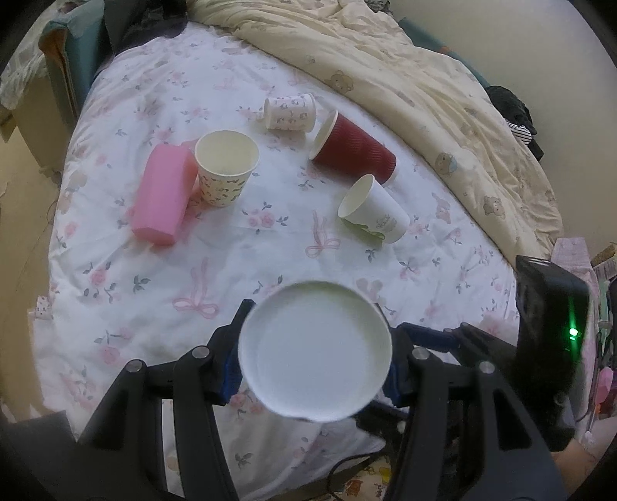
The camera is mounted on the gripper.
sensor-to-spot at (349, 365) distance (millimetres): 76
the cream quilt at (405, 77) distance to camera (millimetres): 504
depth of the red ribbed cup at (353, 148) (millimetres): 310
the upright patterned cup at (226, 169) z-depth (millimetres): 215
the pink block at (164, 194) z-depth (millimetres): 195
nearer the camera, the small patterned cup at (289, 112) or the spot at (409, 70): small patterned cup at (289, 112)
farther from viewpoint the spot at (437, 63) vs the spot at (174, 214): spot at (437, 63)
